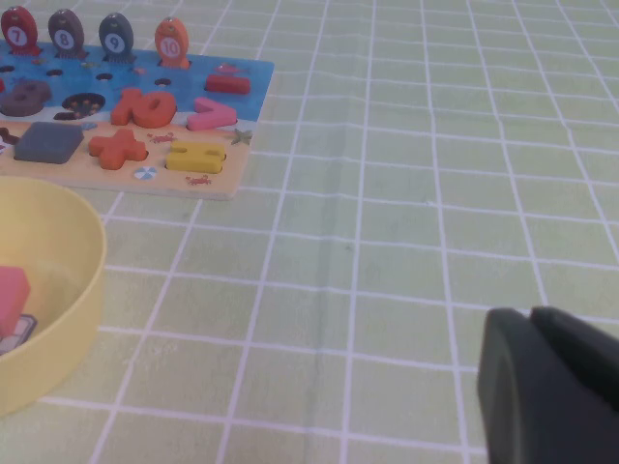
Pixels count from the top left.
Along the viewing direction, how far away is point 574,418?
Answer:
It's about 0.075 m away.
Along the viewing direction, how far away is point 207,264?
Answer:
It's about 0.313 m away.
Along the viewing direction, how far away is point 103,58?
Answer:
It's about 0.475 m away.
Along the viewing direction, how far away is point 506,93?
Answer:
It's about 0.474 m away.
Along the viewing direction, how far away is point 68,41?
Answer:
It's about 0.466 m away.
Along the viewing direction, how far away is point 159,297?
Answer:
It's about 0.294 m away.
